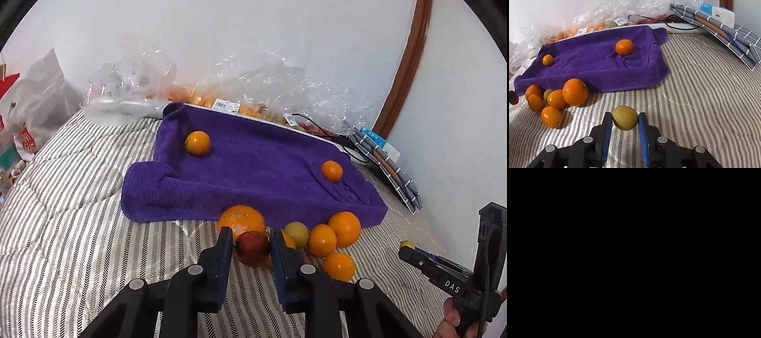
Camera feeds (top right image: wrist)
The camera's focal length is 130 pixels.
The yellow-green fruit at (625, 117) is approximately 2.4 cm in width.
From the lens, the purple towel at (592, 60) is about 28.2 cm away.
